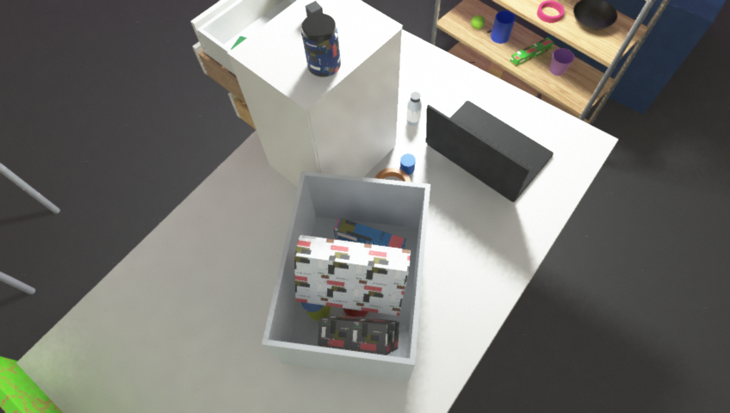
Prompt: Okay, point (383,380) versus the bottle at (414,108): which one's closer to the camera?
Response: Point (383,380).

Prompt: Okay, the box at (359,334) versus the cylinder at (407,163): which one's closer to the camera?
Response: The box.

Prompt: Okay, point (301,338) versus point (467,112): which one's closer to the camera?
Response: Point (301,338).

